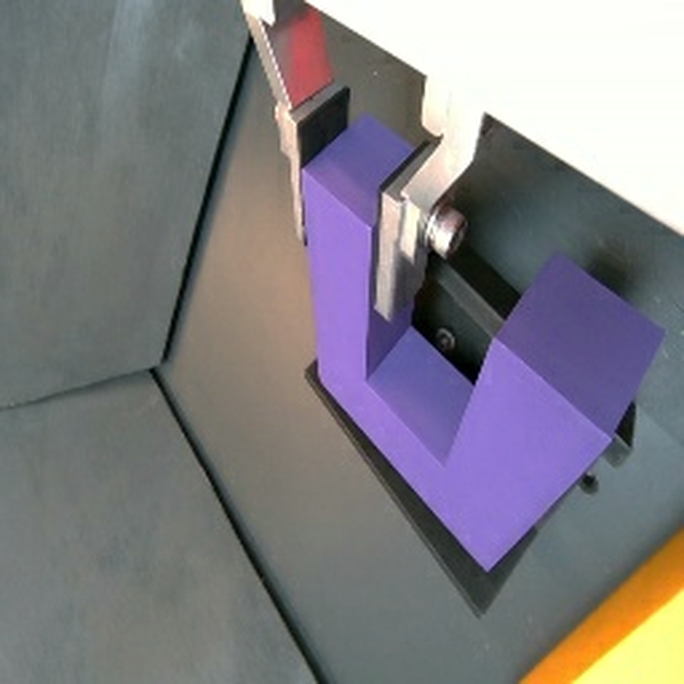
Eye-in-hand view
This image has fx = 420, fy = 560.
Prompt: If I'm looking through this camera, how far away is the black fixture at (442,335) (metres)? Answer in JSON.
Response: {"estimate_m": 0.205}

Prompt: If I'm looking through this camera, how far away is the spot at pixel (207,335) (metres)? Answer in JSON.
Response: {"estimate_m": 0.338}

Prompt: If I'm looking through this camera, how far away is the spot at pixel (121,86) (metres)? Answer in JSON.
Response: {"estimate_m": 0.280}

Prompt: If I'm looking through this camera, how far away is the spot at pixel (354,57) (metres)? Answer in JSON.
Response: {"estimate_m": 0.233}

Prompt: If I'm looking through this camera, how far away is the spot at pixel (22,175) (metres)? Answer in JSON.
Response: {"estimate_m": 0.302}

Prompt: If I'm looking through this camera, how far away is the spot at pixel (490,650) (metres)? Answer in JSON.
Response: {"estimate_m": 0.216}

